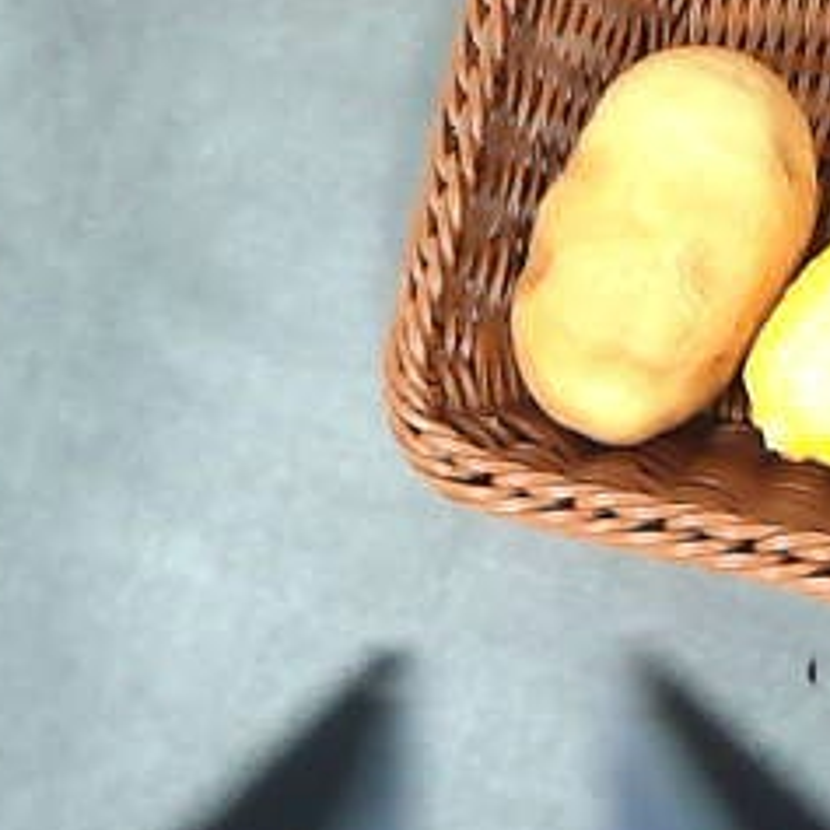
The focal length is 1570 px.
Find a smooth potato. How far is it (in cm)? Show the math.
Location: (684, 204)
Endpoints: (560, 421), (765, 66)
Apparent span = √((765 - 560)² + (421 - 66)²) = 410 px
Actual span ≈ 9.1 cm
Distance from the camera = focal length · actual span / apparent span = 1570 · 9.1 / 410 = 34.8 cm
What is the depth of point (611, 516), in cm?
34.4
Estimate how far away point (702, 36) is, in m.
0.405
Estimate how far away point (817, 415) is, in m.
0.338
